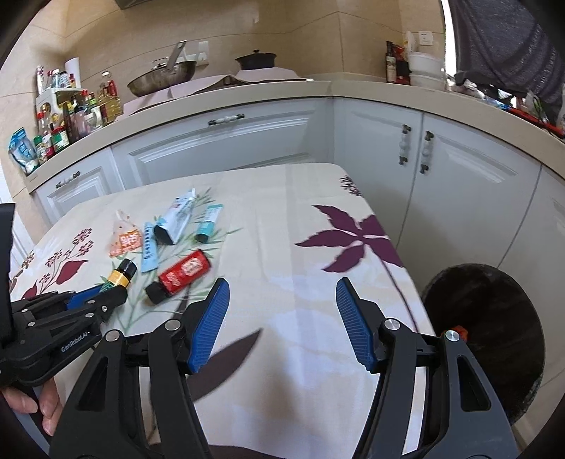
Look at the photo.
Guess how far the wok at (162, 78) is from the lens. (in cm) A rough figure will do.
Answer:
58 cm
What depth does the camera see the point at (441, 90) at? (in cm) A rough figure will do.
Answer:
63 cm
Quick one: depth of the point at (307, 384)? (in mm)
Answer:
116 mm
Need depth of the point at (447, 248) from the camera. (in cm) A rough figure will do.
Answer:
48 cm
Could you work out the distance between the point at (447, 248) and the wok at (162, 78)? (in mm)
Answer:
1101 mm
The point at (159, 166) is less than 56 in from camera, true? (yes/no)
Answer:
yes
